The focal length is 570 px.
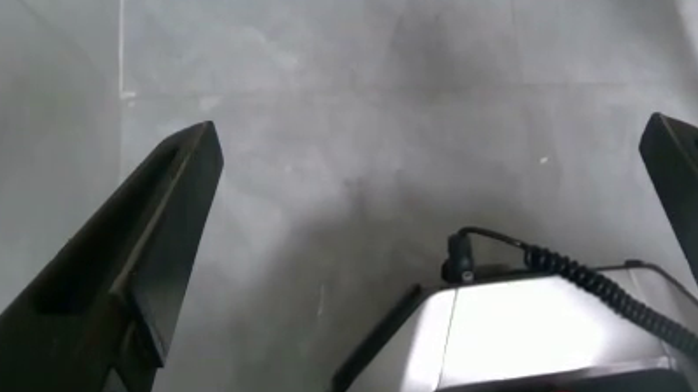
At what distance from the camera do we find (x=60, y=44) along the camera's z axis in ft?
1.95

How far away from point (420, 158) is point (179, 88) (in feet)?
1.10

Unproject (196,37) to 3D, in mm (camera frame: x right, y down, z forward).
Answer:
(-203, -213, 771)

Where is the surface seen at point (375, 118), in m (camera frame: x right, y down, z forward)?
(0.037, -0.108, 0.786)

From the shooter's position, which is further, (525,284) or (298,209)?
(298,209)

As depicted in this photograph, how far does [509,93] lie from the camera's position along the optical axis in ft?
2.64

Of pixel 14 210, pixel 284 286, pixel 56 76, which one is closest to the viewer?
pixel 14 210

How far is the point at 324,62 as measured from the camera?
78.7cm

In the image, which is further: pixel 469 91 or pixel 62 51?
pixel 469 91

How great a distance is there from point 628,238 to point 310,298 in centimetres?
45.9

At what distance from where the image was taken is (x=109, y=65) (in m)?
0.72

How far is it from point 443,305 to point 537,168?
1.177 feet

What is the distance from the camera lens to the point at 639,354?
0.53 m

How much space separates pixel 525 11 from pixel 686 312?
48.4 centimetres

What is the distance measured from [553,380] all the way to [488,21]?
51.7 centimetres

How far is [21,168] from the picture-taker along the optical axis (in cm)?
52.6

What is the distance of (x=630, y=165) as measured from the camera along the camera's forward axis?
80.1 cm

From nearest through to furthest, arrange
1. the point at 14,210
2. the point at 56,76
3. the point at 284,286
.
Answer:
the point at 14,210
the point at 56,76
the point at 284,286

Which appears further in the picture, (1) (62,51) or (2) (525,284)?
(1) (62,51)

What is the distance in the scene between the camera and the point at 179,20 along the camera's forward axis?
2.524 ft

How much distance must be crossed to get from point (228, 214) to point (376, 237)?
0.645 feet

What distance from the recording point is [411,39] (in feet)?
2.63

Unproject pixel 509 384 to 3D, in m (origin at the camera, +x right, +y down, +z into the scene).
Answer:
(0.146, 0.169, 0.514)
